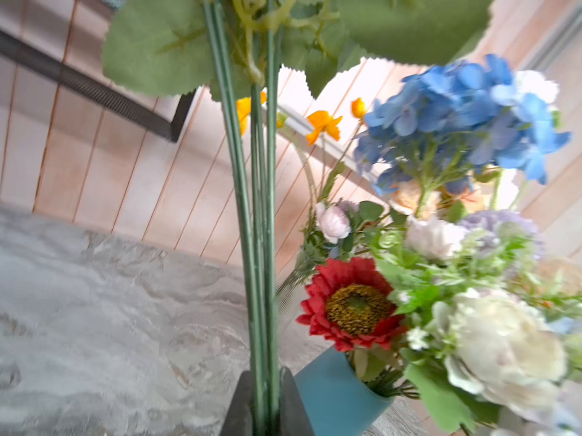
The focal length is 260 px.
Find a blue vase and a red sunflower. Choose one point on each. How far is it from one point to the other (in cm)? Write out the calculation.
Blue vase: at (342, 404), depth: about 25.3 cm
Red sunflower: at (347, 309), depth: about 21.3 cm
Difference in the image plane: about 9.9 cm
Depth difference = 25.3 - 21.3 = 4.0 cm
Straight-line distance = sqrt(difference in the image plane^2 + depth difference^2) = sqrt(9.9^2 + 4.0^2) = 10.7 cm
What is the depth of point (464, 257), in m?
0.19
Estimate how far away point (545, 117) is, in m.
0.20
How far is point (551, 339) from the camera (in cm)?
13.0
